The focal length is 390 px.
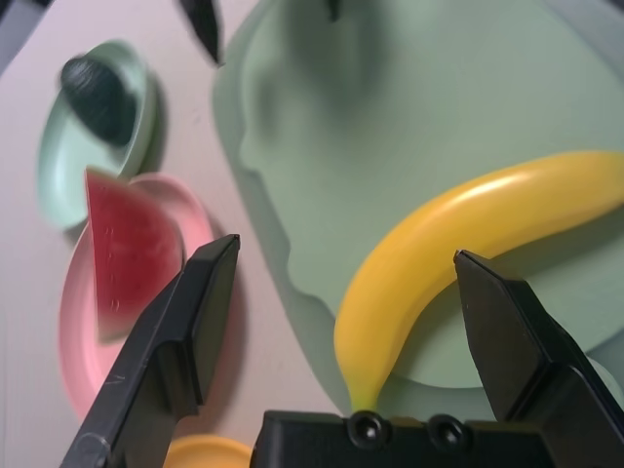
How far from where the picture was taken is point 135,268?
0.267 metres

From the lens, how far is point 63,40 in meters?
0.495

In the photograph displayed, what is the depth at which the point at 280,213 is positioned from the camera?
0.259m

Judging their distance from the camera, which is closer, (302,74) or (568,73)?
(568,73)

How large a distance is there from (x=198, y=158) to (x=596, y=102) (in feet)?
0.855

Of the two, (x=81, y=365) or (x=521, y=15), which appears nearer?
(x=521, y=15)

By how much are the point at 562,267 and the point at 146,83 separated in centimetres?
34.2

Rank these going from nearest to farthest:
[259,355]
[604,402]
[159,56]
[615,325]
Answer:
[604,402] → [615,325] → [259,355] → [159,56]

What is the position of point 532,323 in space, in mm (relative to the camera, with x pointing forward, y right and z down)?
(85, 49, 19)

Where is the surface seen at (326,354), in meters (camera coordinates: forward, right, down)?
(0.220, 0.008, 0.068)

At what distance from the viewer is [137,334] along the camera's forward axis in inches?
3.13

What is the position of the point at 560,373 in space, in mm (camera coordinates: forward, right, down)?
(77, 50, 28)

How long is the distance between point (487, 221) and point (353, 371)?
91mm

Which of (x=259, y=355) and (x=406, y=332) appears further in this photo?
(x=259, y=355)

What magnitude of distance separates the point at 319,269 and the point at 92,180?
0.534 feet

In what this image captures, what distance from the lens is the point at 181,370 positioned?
83 millimetres

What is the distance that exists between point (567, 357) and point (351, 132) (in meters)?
0.187

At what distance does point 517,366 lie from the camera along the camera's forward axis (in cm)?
8.6

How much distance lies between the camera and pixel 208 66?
0.321 meters

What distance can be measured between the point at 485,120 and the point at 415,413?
151mm

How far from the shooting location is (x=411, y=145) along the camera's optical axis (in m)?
0.214

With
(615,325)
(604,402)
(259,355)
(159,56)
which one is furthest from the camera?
(159,56)

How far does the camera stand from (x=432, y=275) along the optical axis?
0.173 metres
